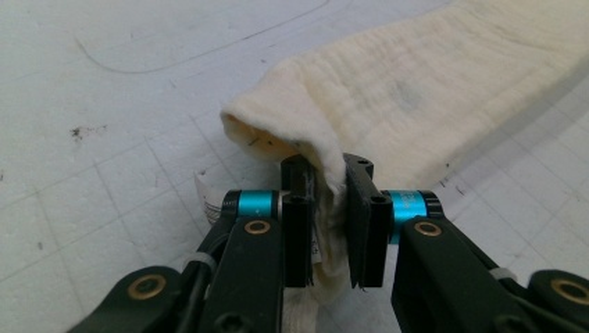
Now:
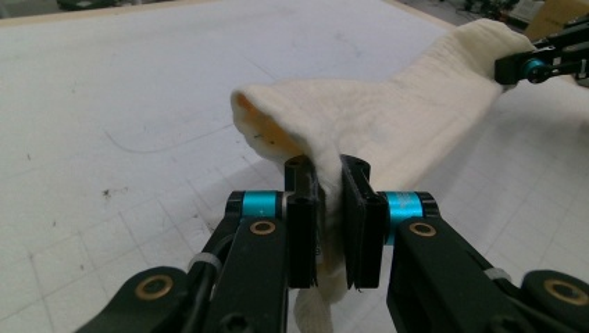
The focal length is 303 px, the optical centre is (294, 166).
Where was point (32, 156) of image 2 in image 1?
out of view
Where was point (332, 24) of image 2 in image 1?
out of view
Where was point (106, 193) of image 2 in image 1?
[76, 133]
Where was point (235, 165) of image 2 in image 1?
hidden
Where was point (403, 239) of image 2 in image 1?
on the gripper
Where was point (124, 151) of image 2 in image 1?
[102, 71]
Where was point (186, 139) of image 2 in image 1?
[191, 54]
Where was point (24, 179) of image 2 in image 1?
out of view
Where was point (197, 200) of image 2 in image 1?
[205, 148]
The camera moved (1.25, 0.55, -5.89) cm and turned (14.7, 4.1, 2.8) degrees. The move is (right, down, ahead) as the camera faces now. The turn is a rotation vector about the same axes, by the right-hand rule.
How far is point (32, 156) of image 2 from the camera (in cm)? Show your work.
In image 1: out of view, so can't triangulate
Depth: about 18.1 cm
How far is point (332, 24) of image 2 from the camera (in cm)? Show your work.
In image 1: out of view, so can't triangulate
Depth: about 39.9 cm
